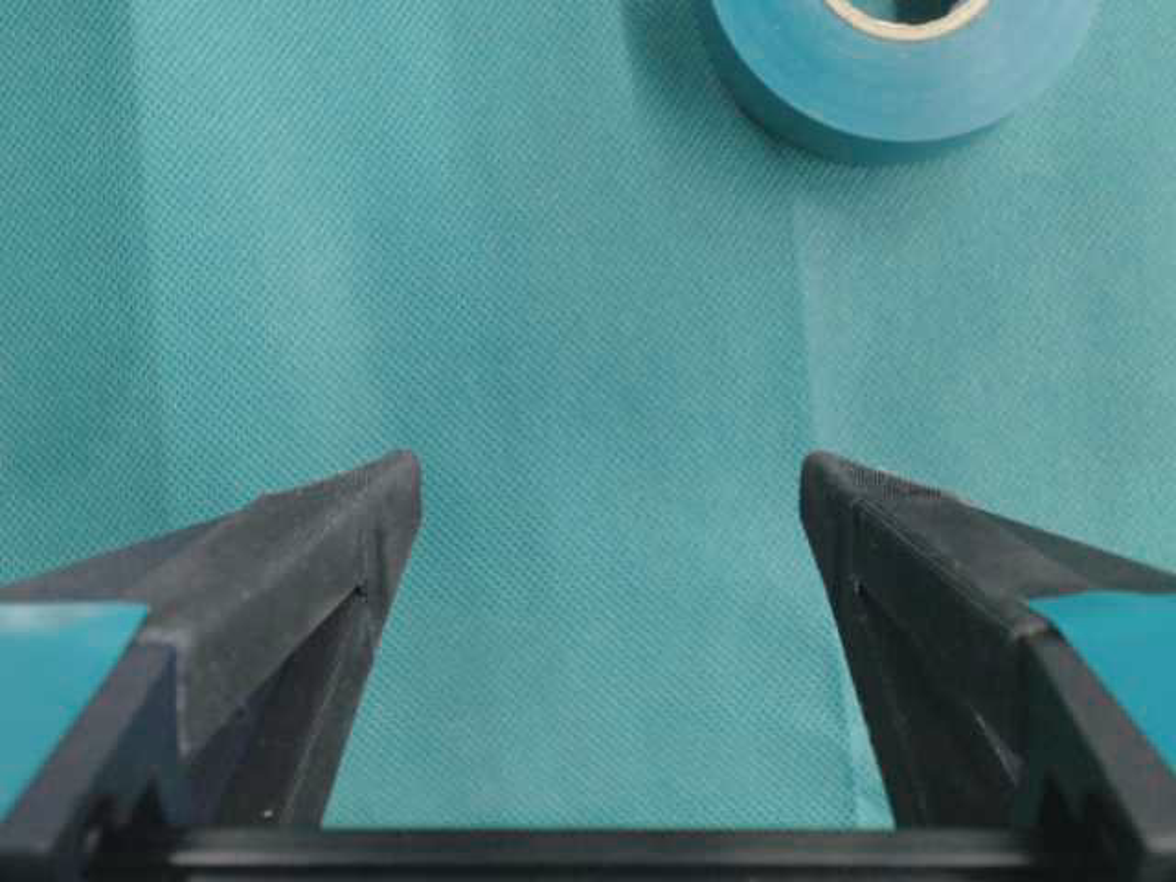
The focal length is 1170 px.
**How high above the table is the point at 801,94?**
Its height is 1.8 cm.

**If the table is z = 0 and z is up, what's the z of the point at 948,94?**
It's 1.8 cm up.

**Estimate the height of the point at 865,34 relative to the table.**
It's 1.9 cm up.

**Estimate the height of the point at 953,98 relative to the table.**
It's 1.8 cm up.

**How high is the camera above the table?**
It's 21.9 cm up.

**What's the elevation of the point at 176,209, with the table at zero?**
Its height is 0.0 cm.

